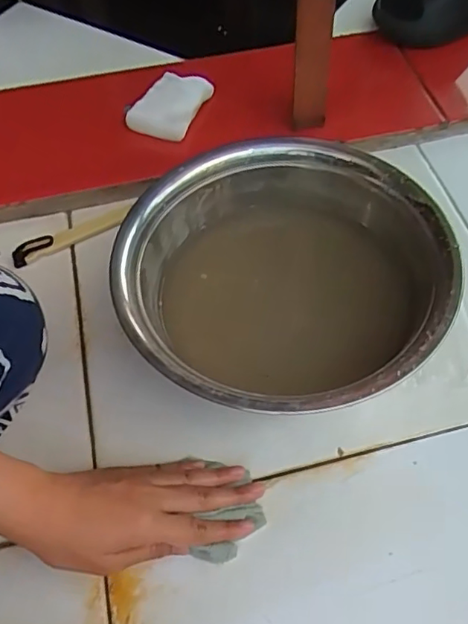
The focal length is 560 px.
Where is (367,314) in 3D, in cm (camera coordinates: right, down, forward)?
(12.4, 0.2, 51.5)

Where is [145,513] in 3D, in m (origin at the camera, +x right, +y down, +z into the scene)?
(-0.060, 0.137, 0.379)

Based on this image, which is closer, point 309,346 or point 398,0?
point 309,346

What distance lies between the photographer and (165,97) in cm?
65.1

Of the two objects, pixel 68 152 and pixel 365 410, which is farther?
pixel 68 152

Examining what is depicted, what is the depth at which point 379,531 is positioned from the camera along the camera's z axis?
0.407 meters

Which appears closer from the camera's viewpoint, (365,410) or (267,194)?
(365,410)

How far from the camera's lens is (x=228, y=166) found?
522 millimetres

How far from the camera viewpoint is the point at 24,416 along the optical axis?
46.5 cm

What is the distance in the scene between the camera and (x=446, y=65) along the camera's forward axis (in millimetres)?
769

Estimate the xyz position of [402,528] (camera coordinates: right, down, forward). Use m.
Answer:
(0.126, 0.162, 0.407)

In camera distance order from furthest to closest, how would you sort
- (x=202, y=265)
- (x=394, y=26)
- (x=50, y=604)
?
1. (x=394, y=26)
2. (x=202, y=265)
3. (x=50, y=604)

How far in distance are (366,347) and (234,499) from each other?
0.642ft

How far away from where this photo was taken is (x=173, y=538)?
387 mm

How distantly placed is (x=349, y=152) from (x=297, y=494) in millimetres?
305

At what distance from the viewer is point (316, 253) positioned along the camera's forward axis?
538 millimetres

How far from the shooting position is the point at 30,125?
0.755 meters

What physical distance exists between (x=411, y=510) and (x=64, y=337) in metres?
0.332

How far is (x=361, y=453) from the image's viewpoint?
1.453 feet

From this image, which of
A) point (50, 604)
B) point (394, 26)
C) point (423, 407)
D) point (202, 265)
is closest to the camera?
point (50, 604)

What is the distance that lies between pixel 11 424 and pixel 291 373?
0.255 m

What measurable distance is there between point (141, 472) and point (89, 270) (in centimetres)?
23.8

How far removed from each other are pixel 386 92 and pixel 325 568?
1.962ft
